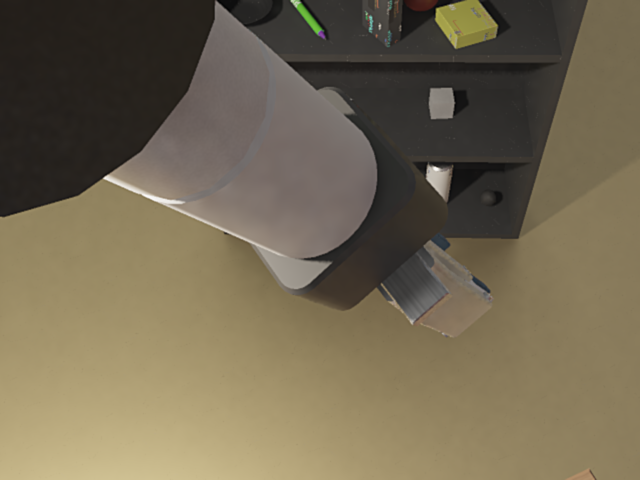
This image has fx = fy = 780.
Tell me how far into the scene pixel <137, 85> sits, measured from the camera. Reply in plain English.
Answer:
Pixel <137, 85> appears at a camera distance of 13cm.
Which has the lower depth value, pixel <289, 227> or pixel <608, 431>? Reply in plain English.
Answer:
Out of pixel <289, 227> and pixel <608, 431>, closest to the camera is pixel <289, 227>.
Distance between pixel <160, 41> and pixel <199, 203> please
Reply in plain English.
Answer:
As the crow flies, pixel <160, 41> to pixel <199, 203> is 6cm.
whats closer to the camera pixel <160, 41> or pixel <520, 205>
Reply in plain English.
Answer:
Of pixel <160, 41> and pixel <520, 205>, the camera is closer to pixel <160, 41>.
what depth is pixel <199, 203> at
Reply in plain English.
Answer:
The image puts pixel <199, 203> at a depth of 19cm.
How far from pixel <137, 85> is pixel <608, 431>? Reply in plain English.
Answer:
The real-world distance between pixel <608, 431> and pixel <137, 85> is approximately 149cm.
Where along the depth axis is pixel <247, 250>, counting from the camera? Reply in plain English.
Answer:
Pixel <247, 250> lies at roughly 173cm from the camera.
